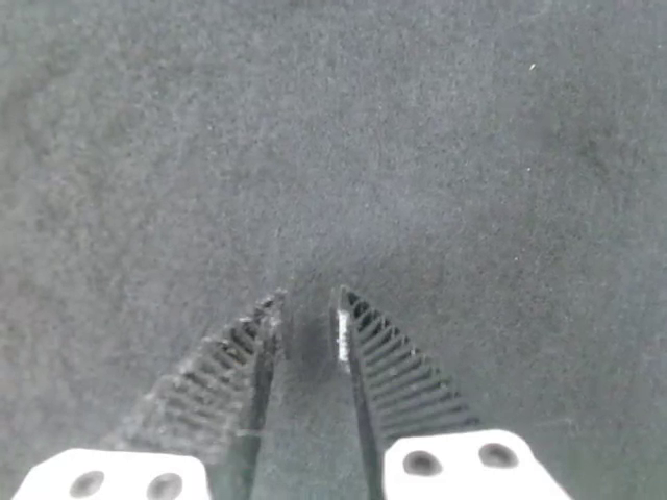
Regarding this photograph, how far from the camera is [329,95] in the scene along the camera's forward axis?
13.8cm

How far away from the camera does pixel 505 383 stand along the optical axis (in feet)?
0.489

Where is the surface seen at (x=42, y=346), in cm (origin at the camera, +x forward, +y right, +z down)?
(13.0, -7.8, 2.8)

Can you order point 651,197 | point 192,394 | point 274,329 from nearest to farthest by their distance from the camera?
point 192,394, point 274,329, point 651,197

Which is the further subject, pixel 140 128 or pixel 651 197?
pixel 651 197

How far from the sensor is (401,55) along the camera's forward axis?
0.141m

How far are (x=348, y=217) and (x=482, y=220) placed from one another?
4.2cm

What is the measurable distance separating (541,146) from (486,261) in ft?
0.132

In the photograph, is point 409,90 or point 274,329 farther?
point 409,90

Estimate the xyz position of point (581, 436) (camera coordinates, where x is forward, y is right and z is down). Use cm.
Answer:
(15.3, 8.2, 6.2)

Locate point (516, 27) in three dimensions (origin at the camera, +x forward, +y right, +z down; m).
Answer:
(0.145, 0.058, -0.066)

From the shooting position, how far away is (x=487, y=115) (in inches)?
5.72

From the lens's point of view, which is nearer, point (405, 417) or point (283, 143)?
point (405, 417)

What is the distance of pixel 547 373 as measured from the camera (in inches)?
5.95

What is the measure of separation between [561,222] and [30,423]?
167 mm

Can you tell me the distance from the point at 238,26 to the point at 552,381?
0.473ft

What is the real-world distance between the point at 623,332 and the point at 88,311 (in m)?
0.164

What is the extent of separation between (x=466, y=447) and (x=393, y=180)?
0.081m

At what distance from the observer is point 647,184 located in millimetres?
154

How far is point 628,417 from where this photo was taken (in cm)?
15.6

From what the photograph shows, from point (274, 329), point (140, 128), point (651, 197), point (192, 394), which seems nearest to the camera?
point (192, 394)

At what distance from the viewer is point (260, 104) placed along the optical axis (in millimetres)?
135

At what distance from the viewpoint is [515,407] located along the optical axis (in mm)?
150
